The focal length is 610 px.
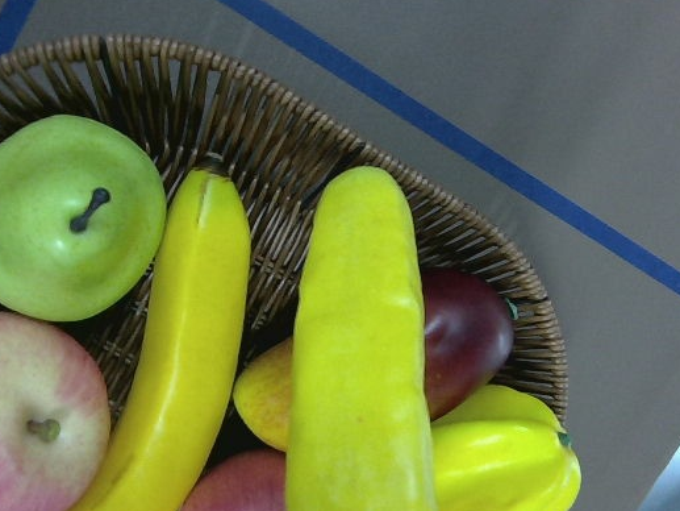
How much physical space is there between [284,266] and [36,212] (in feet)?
0.375

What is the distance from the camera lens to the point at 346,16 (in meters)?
0.290

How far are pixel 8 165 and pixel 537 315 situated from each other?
228 millimetres

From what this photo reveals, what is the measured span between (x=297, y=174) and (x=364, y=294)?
0.403ft

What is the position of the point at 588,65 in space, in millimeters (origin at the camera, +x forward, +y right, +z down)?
(319, 127, -97)

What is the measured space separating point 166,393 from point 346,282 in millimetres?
100

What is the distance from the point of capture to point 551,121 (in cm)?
32.0

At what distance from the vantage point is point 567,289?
0.338 m

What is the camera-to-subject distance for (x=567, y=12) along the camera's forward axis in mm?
312

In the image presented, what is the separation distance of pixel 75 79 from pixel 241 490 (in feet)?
0.568

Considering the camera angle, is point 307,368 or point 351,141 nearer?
point 307,368

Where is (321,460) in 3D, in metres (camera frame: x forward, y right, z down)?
(0.136, -0.004, 0.046)

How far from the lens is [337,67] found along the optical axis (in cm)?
29.3

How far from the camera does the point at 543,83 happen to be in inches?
12.42

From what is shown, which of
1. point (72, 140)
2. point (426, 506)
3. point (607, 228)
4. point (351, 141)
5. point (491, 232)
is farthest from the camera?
point (607, 228)

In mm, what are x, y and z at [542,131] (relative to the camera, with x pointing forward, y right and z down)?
(320, 104, -64)

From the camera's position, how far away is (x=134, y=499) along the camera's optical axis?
8.55 inches

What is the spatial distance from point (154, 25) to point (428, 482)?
232 mm

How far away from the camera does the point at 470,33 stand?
30.4 centimetres

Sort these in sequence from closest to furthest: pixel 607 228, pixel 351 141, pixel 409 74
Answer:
pixel 351 141
pixel 409 74
pixel 607 228

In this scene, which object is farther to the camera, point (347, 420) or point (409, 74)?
point (409, 74)

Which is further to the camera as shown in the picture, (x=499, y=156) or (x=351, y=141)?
(x=499, y=156)

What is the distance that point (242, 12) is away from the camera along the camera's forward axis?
28.0cm
